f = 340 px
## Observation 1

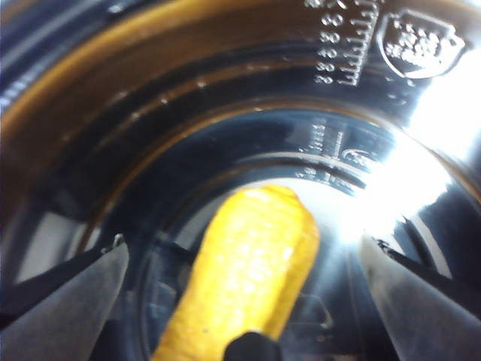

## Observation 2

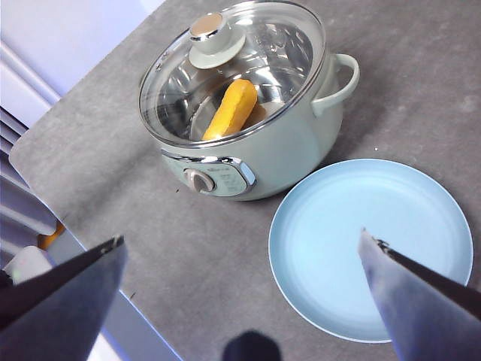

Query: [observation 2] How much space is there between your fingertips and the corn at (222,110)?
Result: Approximately 13.3 in
